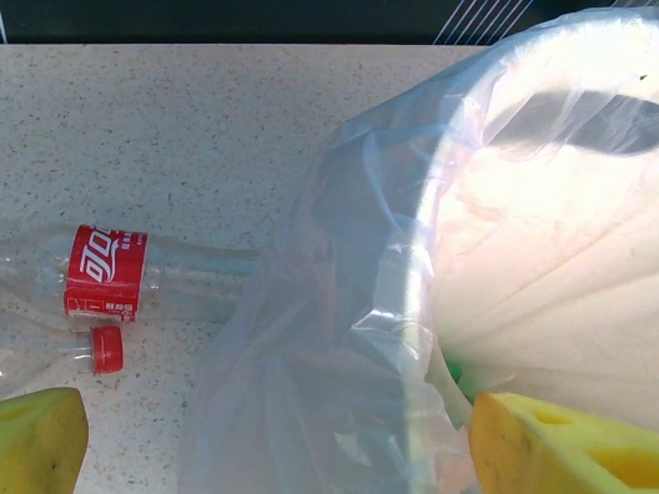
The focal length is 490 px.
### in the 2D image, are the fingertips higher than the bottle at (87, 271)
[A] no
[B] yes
A

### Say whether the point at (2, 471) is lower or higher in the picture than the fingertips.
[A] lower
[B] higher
A

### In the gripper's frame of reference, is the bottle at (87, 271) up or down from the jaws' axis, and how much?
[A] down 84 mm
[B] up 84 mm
A

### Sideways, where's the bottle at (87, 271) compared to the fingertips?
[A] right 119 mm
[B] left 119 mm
B

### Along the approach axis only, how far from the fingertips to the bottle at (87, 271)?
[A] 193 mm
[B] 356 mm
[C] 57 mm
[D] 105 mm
A

